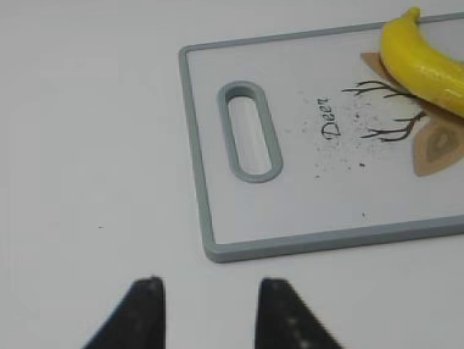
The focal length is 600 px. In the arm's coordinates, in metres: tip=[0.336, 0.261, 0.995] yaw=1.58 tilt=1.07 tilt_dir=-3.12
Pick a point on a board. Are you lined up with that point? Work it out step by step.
Board: at (355, 239)
Where the gripper would land if it went straight down: below the picture
Gap right in the picture: about 0.100 m
Gap up in the picture: about 0.177 m
Picture right, in the arm's axes = (cos(yaw), sin(yaw)) = (cos(1.58), sin(1.58)) = (-0.009, 1.000)
Picture up, in the arm's axes = (-sin(yaw), cos(yaw)) = (-1.000, -0.009)
Move = gap right * picture right + gap up * picture up = 0.100 * (-0.009, 1.000) + 0.177 * (-1.000, -0.009) = (-0.178, 0.098) m
Goal = tip + move = (0.336, 0.261) + (-0.178, 0.098) = (0.158, 0.359) m
Distance to move = sqrt((-0.178)^2 + 0.098^2) = 0.203 m
Lined up (within 0.02 m)? 0.203 >= 0.02, so no
